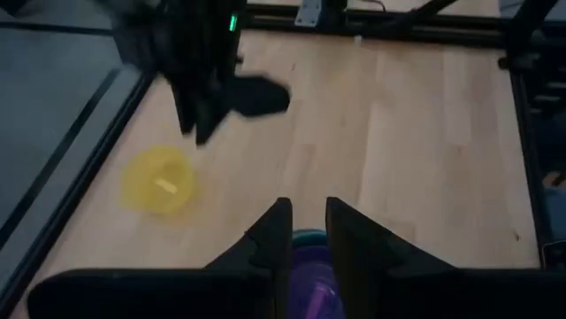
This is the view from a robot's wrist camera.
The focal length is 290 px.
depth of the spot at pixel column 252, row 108 Close to 0.226 m.
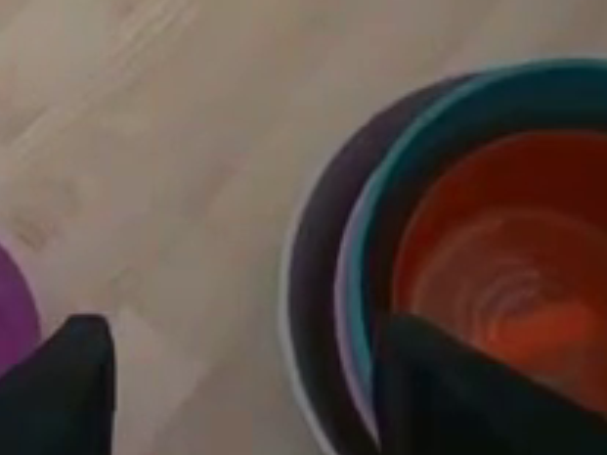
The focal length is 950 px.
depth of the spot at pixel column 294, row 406 Close to 0.364 m.
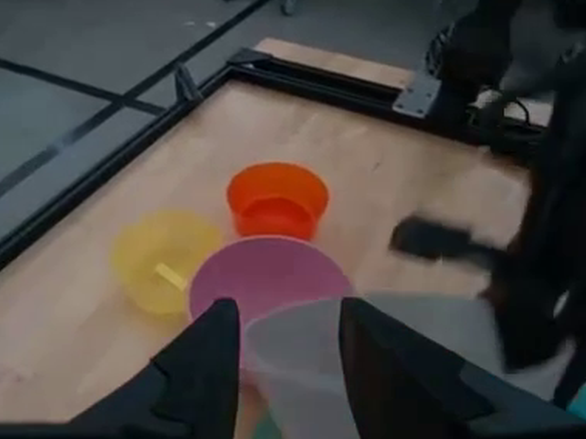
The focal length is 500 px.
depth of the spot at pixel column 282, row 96 Close to 0.826 m.
